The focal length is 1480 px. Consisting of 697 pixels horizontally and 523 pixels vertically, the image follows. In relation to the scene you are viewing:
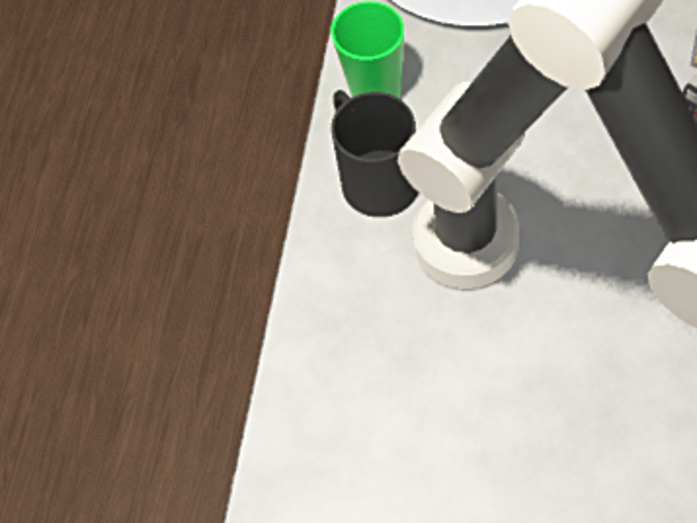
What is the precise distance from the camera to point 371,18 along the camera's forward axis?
146.6 centimetres

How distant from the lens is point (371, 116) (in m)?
1.435

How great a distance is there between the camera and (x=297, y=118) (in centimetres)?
230.5

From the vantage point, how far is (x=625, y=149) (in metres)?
1.018

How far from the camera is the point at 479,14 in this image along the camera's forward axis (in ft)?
5.079

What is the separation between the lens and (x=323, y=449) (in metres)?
1.341

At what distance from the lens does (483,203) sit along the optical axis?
1.319m

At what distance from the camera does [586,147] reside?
58.00 inches

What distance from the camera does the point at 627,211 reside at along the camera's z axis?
56.39 inches
